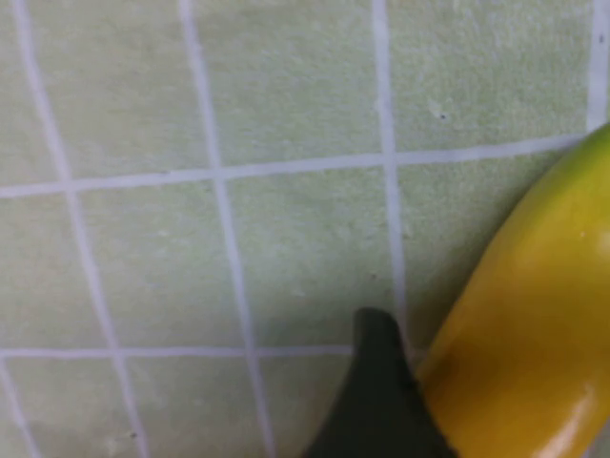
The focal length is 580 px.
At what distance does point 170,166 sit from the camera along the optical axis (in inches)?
5.19

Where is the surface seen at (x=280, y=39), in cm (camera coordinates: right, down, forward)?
(-0.4, -4.0, 11.6)

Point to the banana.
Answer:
(534,354)

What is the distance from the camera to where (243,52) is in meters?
0.119

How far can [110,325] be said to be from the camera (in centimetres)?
15.4

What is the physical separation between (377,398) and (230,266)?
6.8 centimetres

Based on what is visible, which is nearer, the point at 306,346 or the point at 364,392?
the point at 364,392

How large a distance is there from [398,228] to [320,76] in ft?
0.118

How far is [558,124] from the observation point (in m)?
0.111

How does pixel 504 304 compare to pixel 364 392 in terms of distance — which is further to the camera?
pixel 504 304

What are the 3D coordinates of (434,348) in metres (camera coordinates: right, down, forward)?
(0.027, 0.022, 0.118)

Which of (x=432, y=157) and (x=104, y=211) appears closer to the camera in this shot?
(x=432, y=157)

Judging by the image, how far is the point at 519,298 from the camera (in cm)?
10.4

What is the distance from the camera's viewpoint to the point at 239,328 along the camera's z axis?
145mm

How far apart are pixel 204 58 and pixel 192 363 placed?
0.077 m

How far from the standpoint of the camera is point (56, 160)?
138 millimetres

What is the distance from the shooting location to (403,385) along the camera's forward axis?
8.2cm

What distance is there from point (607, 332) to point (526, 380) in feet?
0.051
